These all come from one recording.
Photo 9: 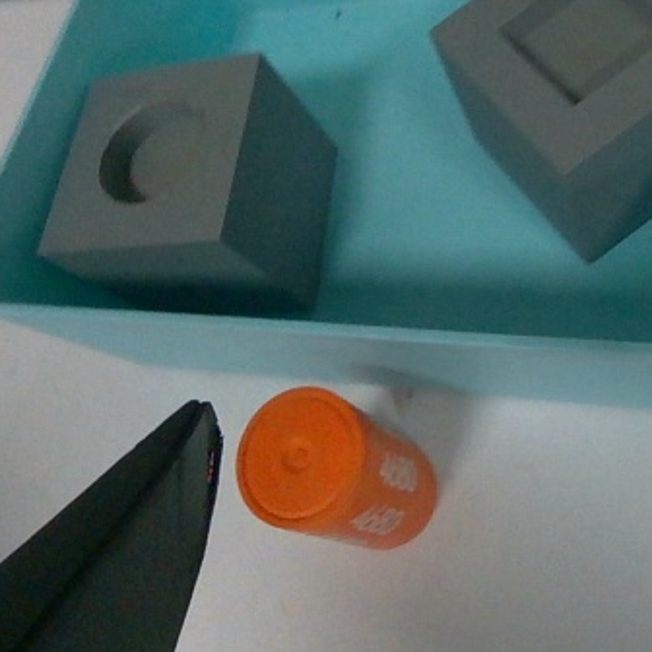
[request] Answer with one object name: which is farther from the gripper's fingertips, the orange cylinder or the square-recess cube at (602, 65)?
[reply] The square-recess cube
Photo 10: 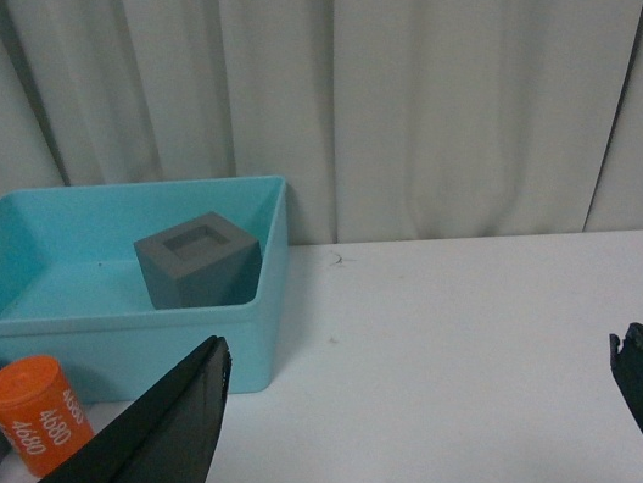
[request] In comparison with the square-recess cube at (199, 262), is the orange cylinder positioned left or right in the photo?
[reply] Left
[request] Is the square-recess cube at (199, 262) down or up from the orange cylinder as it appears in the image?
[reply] Up
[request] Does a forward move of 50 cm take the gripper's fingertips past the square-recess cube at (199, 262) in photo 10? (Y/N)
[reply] Y
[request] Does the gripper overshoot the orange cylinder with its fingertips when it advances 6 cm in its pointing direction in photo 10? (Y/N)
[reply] N
